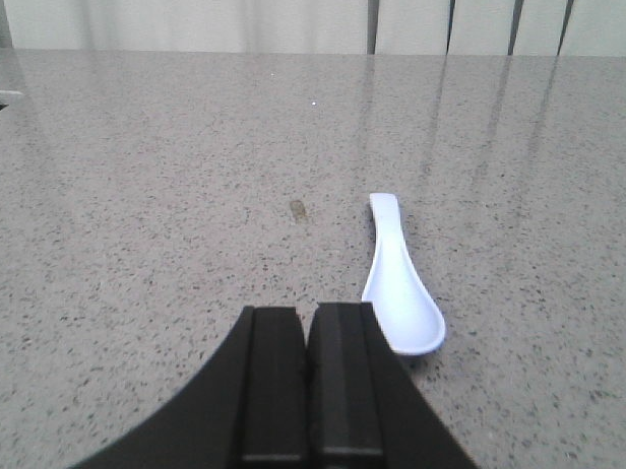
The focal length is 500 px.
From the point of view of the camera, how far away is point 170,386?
8.33 inches

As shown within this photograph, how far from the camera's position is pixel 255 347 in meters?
0.09

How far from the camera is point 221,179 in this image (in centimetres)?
36.3

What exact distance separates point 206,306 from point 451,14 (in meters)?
0.54

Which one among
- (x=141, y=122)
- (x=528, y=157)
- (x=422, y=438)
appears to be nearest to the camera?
(x=422, y=438)

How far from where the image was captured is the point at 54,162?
382mm

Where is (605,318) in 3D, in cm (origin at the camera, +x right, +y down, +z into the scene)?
(14.0, 4.0, 24.7)

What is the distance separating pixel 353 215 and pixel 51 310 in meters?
0.18

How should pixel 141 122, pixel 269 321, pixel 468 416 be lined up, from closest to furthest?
pixel 269 321 → pixel 468 416 → pixel 141 122

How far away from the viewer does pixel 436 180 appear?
363 millimetres

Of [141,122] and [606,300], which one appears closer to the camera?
[606,300]

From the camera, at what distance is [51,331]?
0.778 ft

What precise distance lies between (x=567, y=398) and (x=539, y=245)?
111 millimetres

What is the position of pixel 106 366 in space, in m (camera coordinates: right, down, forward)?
(-0.089, 0.057, 0.220)

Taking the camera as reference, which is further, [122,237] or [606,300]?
[122,237]

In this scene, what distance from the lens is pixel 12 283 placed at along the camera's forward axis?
0.27 meters

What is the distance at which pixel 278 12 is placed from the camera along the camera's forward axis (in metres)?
0.65

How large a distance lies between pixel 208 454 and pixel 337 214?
0.26 metres

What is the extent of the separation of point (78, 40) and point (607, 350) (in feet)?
2.30

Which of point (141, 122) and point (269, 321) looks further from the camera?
point (141, 122)

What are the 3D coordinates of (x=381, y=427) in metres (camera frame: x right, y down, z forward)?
(0.010, 0.027, 0.072)

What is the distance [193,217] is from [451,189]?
177mm

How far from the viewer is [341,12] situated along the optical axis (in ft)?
2.07
